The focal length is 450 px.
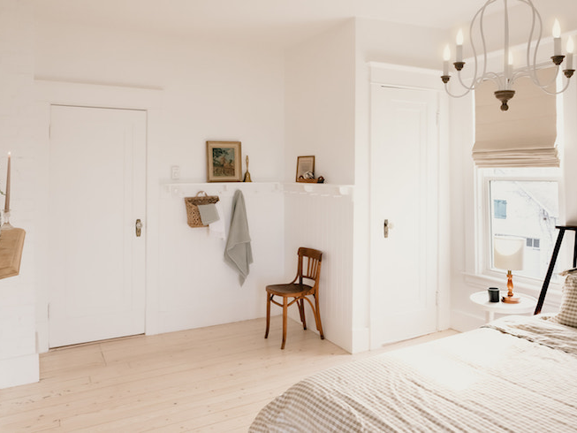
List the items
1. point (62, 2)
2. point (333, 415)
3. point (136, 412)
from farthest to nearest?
point (62, 2)
point (136, 412)
point (333, 415)

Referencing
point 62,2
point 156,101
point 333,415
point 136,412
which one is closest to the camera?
point 333,415

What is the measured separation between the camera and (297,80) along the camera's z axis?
4.44 m

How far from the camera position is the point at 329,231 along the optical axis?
3964 mm

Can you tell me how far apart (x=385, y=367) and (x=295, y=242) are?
8.30 ft

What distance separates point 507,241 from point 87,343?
11.6 ft

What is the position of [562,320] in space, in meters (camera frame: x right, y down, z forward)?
(1.60, 0.61, 2.62)

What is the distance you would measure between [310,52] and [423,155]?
4.66ft

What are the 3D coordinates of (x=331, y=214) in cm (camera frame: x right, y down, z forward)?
(38, -2, 392)

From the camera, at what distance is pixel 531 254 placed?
3.55 m

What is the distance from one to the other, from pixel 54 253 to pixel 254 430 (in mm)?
2641

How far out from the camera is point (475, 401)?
1769 millimetres

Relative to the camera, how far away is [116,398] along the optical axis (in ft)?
9.71

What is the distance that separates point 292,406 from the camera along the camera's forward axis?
6.23ft

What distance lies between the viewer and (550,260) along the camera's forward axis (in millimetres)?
3161

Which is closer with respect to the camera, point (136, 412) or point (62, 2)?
point (136, 412)

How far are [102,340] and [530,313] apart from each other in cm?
357

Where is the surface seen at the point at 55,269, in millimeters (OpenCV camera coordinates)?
(-1964, 450, 3809)

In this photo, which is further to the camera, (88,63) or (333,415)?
(88,63)

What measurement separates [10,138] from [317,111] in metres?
2.44

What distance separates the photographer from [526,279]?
140 inches

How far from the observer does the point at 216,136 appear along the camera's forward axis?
438cm

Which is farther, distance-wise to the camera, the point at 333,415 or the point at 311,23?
the point at 311,23
